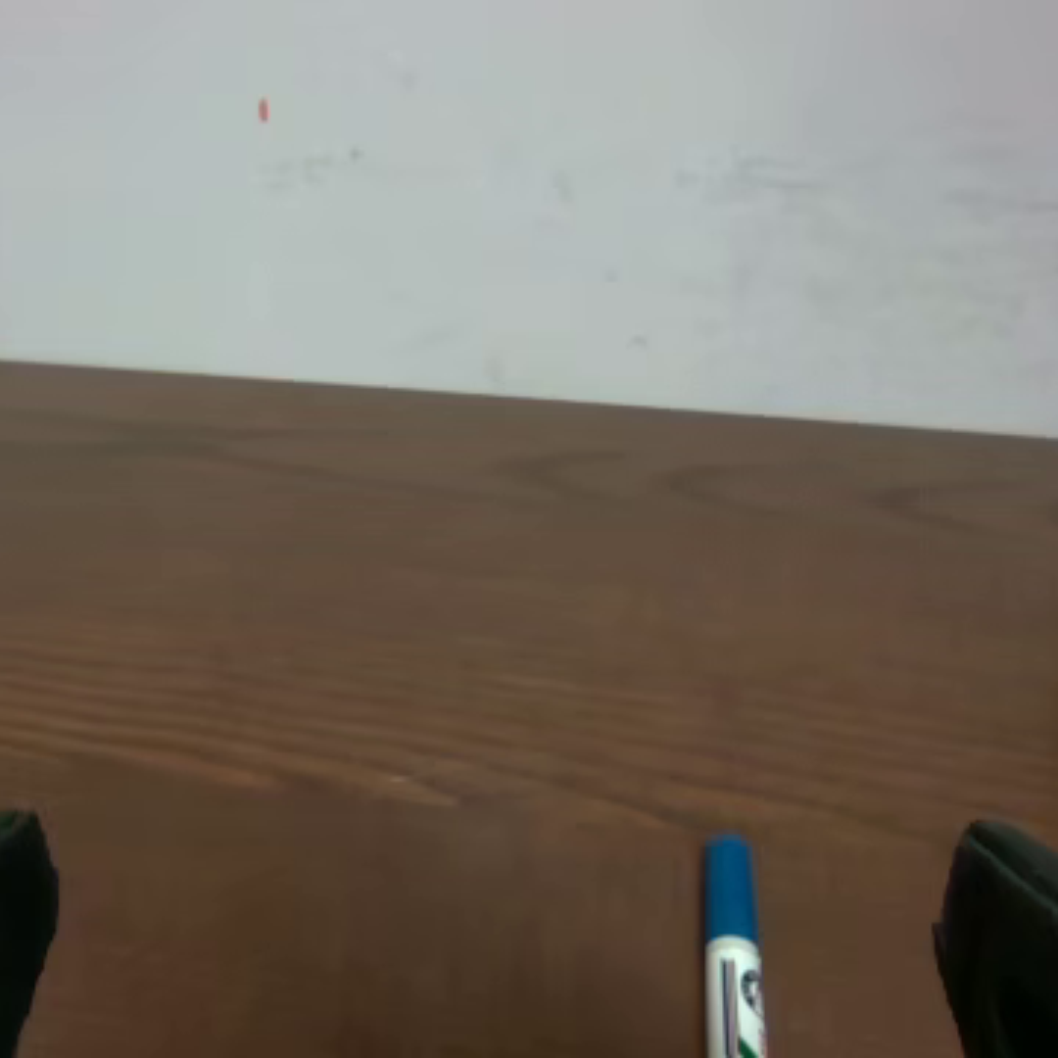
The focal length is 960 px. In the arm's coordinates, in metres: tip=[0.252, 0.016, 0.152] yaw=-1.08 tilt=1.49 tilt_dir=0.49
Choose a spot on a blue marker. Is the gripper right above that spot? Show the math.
Blue marker: pixel (733, 965)
Going straight down, the gripper lands: below the image
Error right in the image ≈ 0.072 m
Error up in the image ≈ 0.097 m
Image right, in the arm's axes = (cos(yaw), sin(yaw)) = (cos(-1.08), sin(-1.08)) = (0.471, -0.882)
Image up, in the arm's axes = (-sin(yaw), cos(yaw)) = (0.882, 0.471)
Move = error right * image right + error up * image up = 0.072 * (0.471, -0.882) + 0.097 * (0.882, 0.471) = (0.119, -0.018) m
New position = tip + move = (0.252, 0.016) + (0.119, -0.018) = (0.371, -0.002) m
Length of the move = sqrt(0.119^2 + (-0.018)^2) = 0.120 m
Lined up (within 0.02 m)? 0.120 >= 0.02, so no
